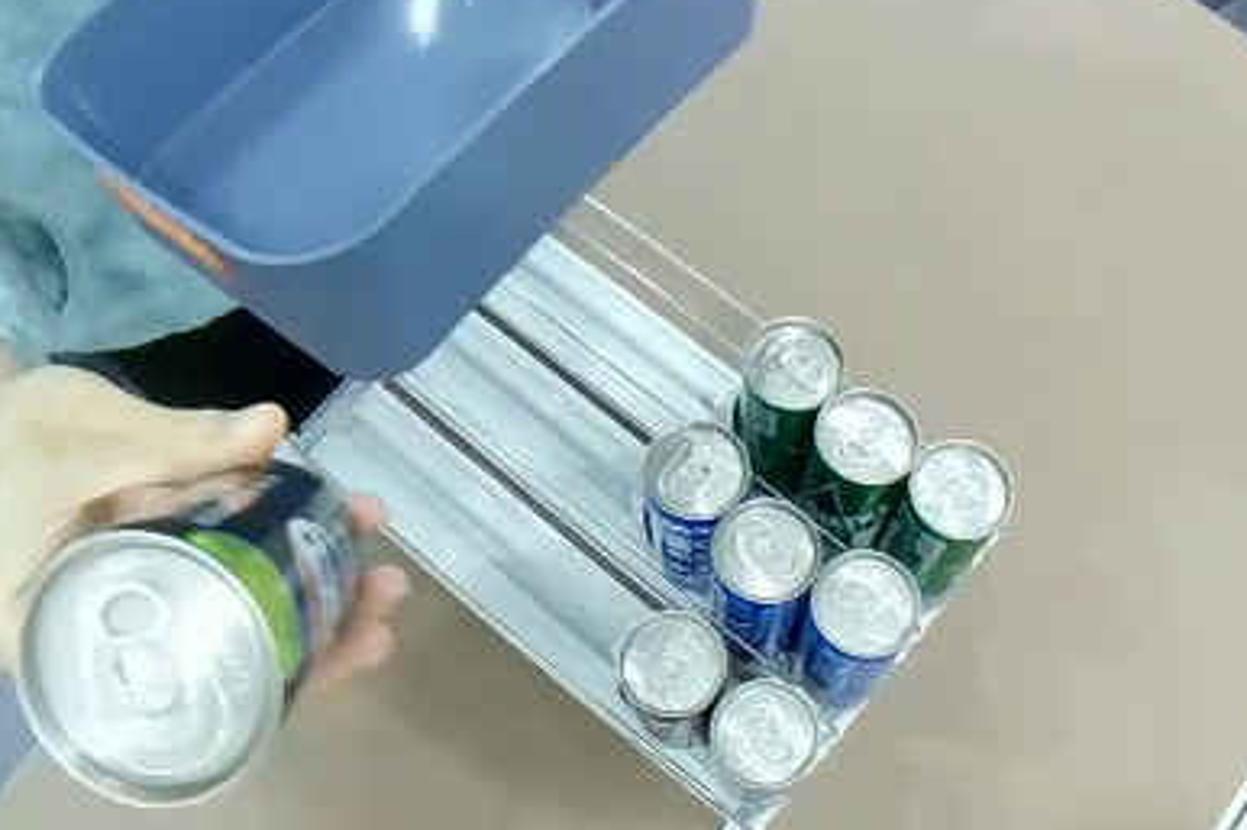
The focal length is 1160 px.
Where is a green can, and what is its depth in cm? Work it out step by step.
Location: (867, 437)
Edge pixels: (815, 448), (899, 483)
Size in the image = √((899 - 815)² + (483 - 448)²) = 91 px
Actual size ≈ 4.4 cm
Depth = focal length × actual size / size in the image = 1160 × 4.4 / 91 = 56.1 cm
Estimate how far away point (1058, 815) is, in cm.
64.7
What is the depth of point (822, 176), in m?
0.762
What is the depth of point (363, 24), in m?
0.501
